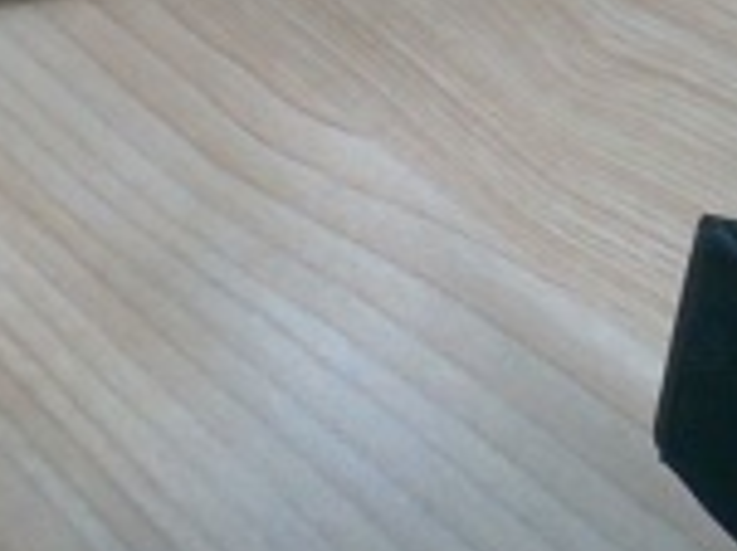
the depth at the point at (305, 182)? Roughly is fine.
approximately 17 cm
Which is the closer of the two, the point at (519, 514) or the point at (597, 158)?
the point at (519, 514)
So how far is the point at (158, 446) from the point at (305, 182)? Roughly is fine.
approximately 5 cm
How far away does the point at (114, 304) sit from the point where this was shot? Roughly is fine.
approximately 15 cm
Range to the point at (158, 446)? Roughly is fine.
approximately 14 cm
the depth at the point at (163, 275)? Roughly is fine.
approximately 16 cm
